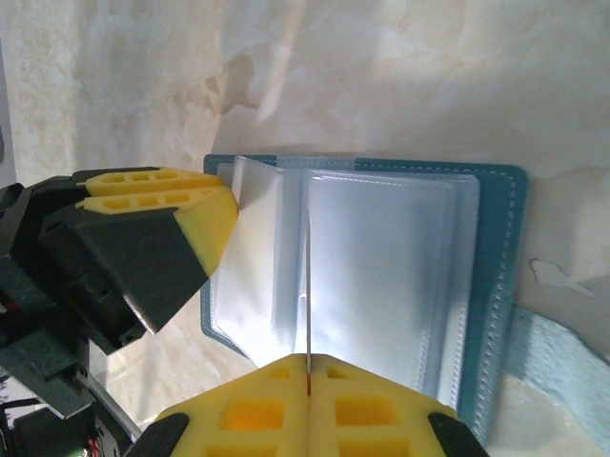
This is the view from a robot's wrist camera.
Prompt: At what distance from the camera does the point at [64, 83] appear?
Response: The depth is 13.9 in.

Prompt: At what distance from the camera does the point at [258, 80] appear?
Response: The depth is 6.8 in.

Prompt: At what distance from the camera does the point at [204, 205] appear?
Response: The depth is 6.2 in.

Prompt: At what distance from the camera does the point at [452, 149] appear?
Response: The depth is 4.6 in.

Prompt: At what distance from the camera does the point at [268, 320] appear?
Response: The depth is 7.0 in.

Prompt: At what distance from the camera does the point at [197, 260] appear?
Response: The depth is 6.2 in.

